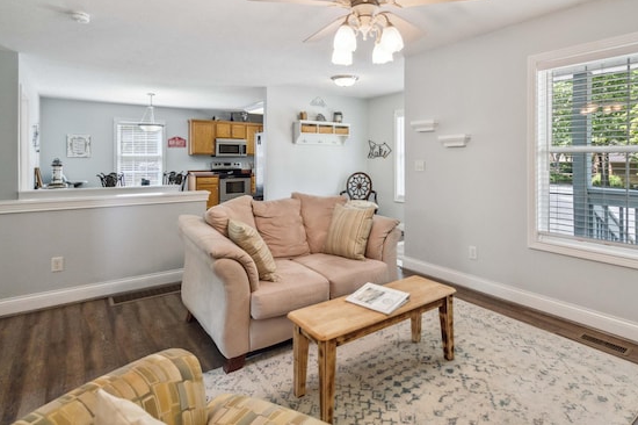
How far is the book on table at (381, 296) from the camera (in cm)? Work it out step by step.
Edges: (345, 300), (409, 294)
True size ≈ 37.3 cm
Apparent size = √((409 − 345)² + (300 − 294)²) = 64 px
Focal length ≈ 360 px
Distance = focal length × true size ÷ apparent size = 360 × 37.3 ÷ 64 = 209.8 cm
